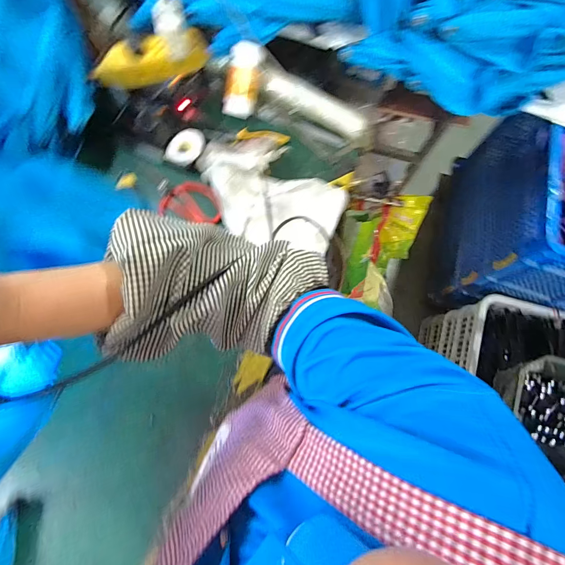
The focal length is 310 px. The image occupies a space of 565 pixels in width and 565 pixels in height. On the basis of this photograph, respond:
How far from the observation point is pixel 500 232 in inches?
33.63

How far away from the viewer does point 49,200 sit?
15.64 inches

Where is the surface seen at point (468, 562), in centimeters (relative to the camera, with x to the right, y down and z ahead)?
(8.4, 12.7, 14.1)

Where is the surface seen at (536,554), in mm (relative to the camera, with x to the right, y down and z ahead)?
(111, 119, 136)

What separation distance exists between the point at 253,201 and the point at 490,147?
972mm

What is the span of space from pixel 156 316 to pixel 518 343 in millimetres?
971

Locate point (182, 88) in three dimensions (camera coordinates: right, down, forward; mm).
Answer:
(-180, -348, 558)

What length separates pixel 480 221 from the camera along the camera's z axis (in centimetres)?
96.6

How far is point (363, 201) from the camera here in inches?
44.00

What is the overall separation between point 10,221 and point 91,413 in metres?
0.303

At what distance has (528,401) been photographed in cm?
68.9

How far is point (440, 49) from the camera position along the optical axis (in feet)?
1.508

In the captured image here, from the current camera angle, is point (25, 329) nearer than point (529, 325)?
Yes

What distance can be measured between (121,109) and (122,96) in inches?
1.05

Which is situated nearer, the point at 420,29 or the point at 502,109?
the point at 420,29

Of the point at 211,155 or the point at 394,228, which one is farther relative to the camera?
the point at 394,228

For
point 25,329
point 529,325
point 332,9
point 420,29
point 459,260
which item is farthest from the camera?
point 459,260

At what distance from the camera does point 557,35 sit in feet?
1.373

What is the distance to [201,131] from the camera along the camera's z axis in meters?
0.567

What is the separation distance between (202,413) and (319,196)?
410 millimetres

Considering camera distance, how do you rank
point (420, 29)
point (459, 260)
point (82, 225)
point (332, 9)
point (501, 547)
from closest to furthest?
point (501, 547), point (82, 225), point (420, 29), point (332, 9), point (459, 260)

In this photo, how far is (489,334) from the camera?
33.78 inches

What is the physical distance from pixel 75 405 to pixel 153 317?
1.143 ft
